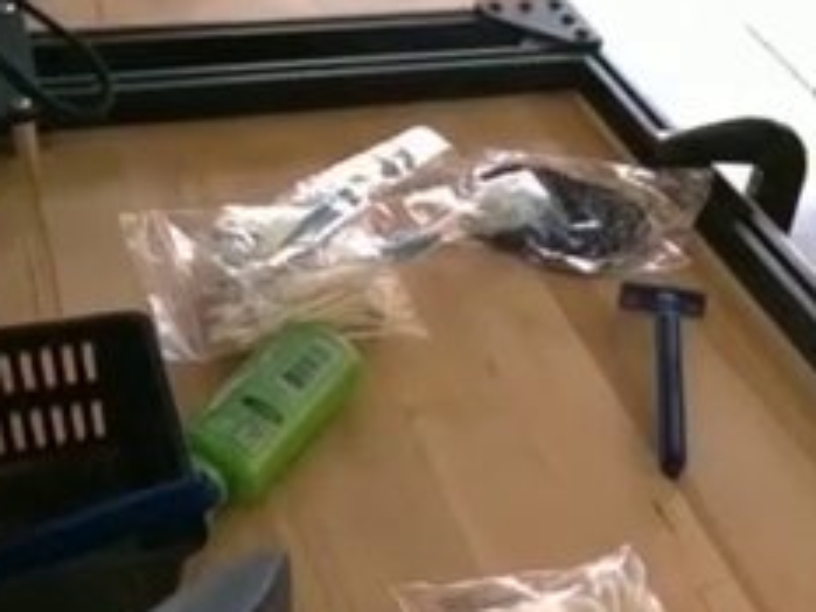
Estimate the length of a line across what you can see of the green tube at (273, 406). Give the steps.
Physical size ≈ 4.0 cm
Edge pixels: (234, 370), (311, 441)
Size in the image = sqrt((311 - 234)^2 + (441 - 370)^2) = 105 px
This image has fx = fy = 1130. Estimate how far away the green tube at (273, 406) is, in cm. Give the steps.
Distance from the camera = focal length * physical size / size in the image = 1130 * 4.0 / 105 = 43.0 cm
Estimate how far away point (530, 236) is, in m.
0.54
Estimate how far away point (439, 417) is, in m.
0.45
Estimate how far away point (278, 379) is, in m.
0.42
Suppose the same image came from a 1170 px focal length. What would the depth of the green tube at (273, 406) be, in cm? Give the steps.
Distance from the camera = focal length * physical size / size in the image = 1170 * 4.0 / 105 = 44.6 cm
